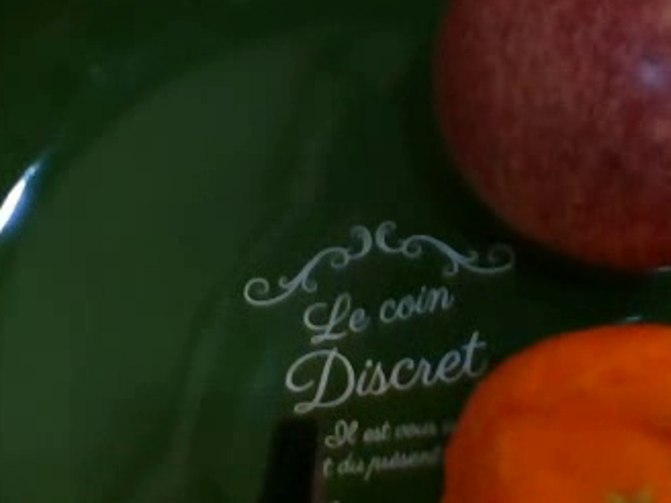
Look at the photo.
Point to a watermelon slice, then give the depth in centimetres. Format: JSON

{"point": null, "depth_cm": null}

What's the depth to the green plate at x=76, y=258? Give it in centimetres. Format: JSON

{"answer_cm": 25.3}

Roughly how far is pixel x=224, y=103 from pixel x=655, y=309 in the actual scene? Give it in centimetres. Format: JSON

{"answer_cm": 9.6}

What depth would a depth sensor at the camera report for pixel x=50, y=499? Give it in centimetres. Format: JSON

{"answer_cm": 24.3}

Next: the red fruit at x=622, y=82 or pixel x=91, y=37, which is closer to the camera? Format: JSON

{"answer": "red fruit at x=622, y=82"}

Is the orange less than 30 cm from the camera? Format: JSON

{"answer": true}

